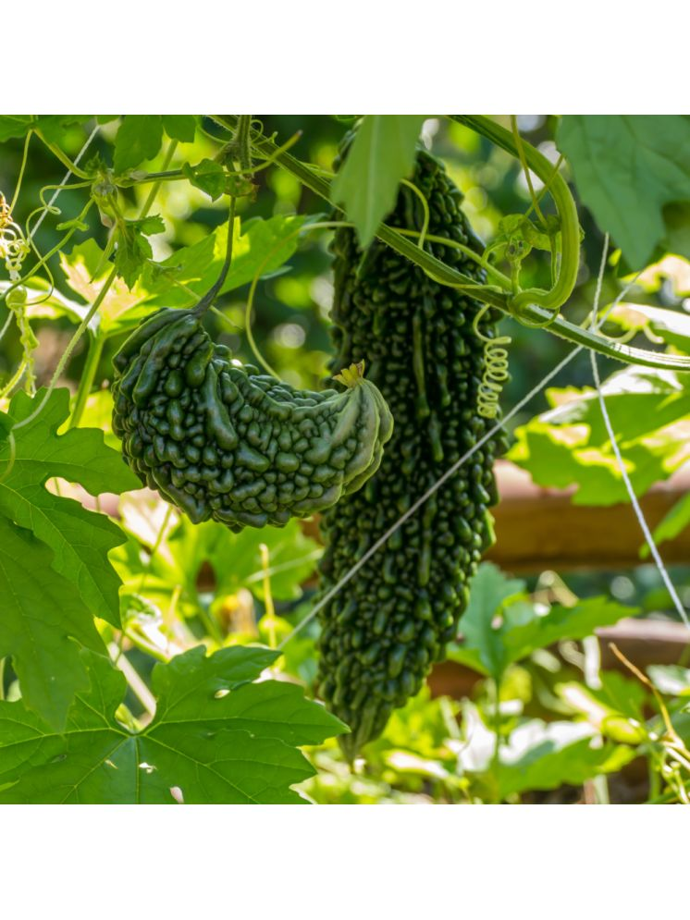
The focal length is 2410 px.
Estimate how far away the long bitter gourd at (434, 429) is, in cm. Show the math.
Endpoints: (422, 150), (399, 709)
True size ≈ 23.5 cm
Size in the image = √((422 − 399)² + (709 − 150)²) = 559 px
Distance from the camera = focal length × true size / size in the image = 2410 × 23.5 / 559 = 101.3 cm
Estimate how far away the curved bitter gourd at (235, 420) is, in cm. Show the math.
Endpoints: (112, 420), (393, 420)
True size ≈ 10.2 cm
Size in the image = 393 − 112 = 281 px
Distance from the camera = focal length × true size / size in the image = 2410 × 10.2 / 281 = 87.5 cm
